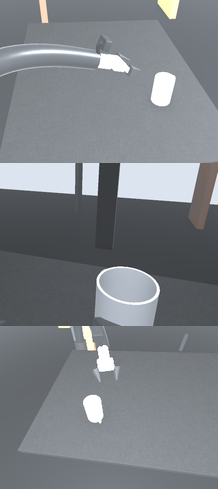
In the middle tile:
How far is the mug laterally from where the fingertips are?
right 95 mm
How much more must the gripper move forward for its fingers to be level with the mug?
128 mm
